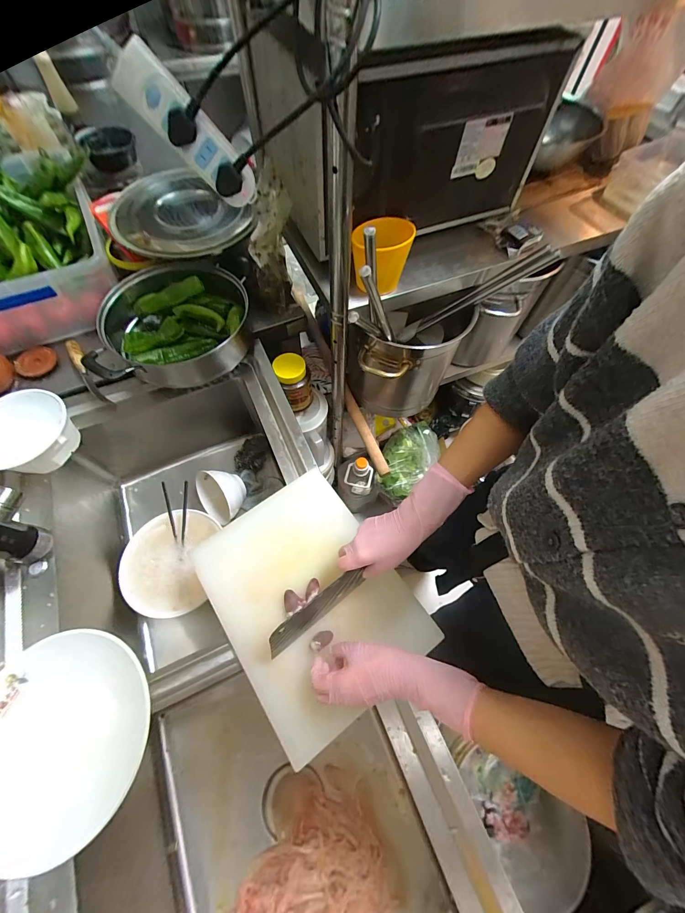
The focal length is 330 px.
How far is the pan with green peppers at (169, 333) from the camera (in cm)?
71.6
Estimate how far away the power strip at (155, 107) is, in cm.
40.8
